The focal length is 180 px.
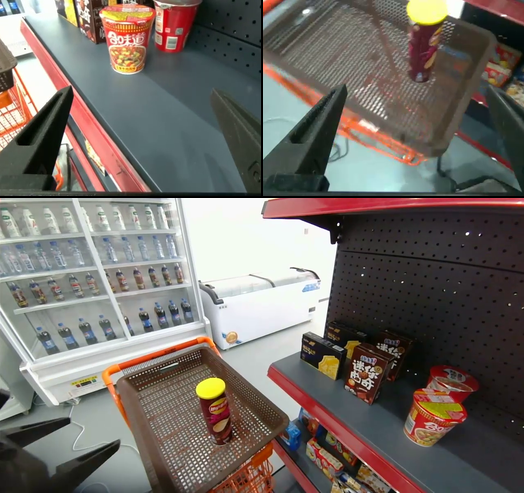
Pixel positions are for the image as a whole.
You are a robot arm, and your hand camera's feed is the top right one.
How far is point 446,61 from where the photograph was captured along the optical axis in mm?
533

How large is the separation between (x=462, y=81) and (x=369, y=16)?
368mm

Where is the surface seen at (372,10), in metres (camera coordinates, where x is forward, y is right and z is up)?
(0.609, -0.069, 0.293)

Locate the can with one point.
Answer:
[424,49]

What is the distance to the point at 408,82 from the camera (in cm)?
52.2

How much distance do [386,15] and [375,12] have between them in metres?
0.042

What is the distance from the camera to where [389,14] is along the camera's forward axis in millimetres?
588

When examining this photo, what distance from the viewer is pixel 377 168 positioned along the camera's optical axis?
1102mm

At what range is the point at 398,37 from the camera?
573 mm

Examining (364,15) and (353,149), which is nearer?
(364,15)

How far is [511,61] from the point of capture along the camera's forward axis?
2.588 feet

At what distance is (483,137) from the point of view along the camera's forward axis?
103.2 centimetres

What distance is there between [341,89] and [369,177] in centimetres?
108.7

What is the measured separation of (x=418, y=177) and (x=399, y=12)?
0.897 m

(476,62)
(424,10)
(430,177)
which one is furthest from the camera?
(430,177)

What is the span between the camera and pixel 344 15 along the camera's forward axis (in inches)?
23.84

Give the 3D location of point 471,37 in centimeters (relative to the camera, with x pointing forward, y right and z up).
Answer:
(48.8, 21.4, 16.6)

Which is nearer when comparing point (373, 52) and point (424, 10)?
point (424, 10)
